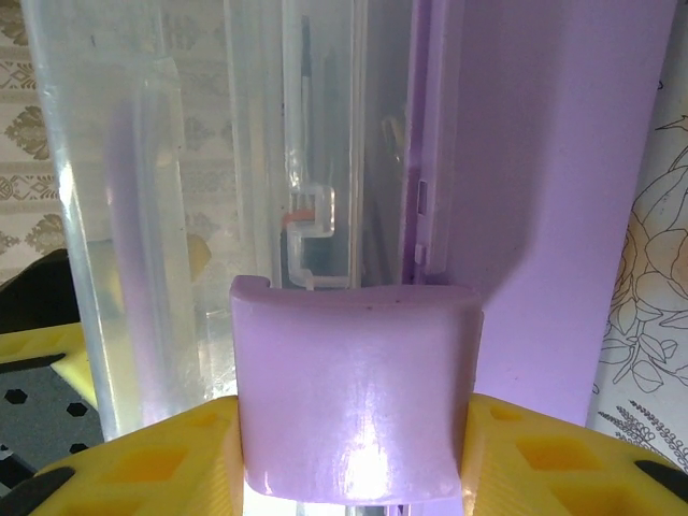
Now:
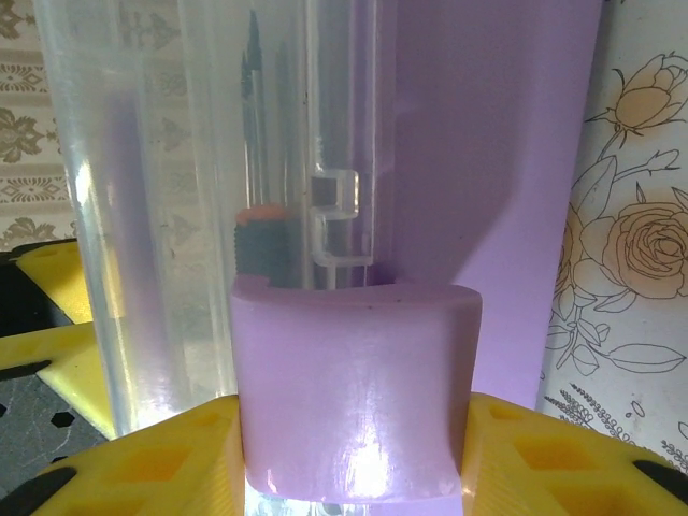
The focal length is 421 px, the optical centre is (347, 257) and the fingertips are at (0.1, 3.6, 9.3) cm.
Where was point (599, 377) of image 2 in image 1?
[663, 395]
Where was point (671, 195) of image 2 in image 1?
out of view
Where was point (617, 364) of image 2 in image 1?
[684, 383]
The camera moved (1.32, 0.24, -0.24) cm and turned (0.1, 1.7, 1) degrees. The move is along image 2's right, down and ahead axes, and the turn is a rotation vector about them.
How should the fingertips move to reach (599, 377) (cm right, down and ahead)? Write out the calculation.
Same point in image 1: (663, 395)
Lens distortion: small
Without the rotation = (663, 395) rotated by (-0.1, -1.7, -1) degrees = (646, 388)
Parallax in x = 646 - 599 = 47 px
Pixels from centre = 646 - 347 = 299 px
Depth = (focal length * move right - pixels from centre * move ahead) / parallax = (421 * 1.32 - 299 * (-0.24)) / 47 = (555.72 - (-71.76)) / 47 = 627.48 / 47 = 13.4 cm
Right of the camera = (x - centre x) * depth / focal length = (599 - 347) * 13.4 / 421 = 8.0 cm
Down from the camera = (y - centre y) * depth / focal length = (377 - 257) * 13.4 / 421 = 3.8 cm
From the fingertips = (right, down, depth) - fingertips = (8.0, 3.8, 13.4) - (0.1, 3.6, 9.3) = (7.9, 0.2, 4.1) cm
Between the fingers? no
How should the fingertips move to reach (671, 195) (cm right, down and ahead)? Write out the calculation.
Same point in image 1: out of view, so can't triangulate
Depth by eye ~ 10.5 cm
Right of the camera = (x - centre x) * depth / focal length = (671 - 347) * 10.5 / 421 = 8.1 cm
Down from the camera = (y - centre y) * depth / focal length = (195 - 257) * 10.5 / 421 = -1.5 cm
From the fingertips = (right, down, depth) - fingertips = (8.1, -1.5, 10.5) - (0.1, 3.6, 9.3) = (8.0, -5.1, 1.2) cm
Between the fingers? no
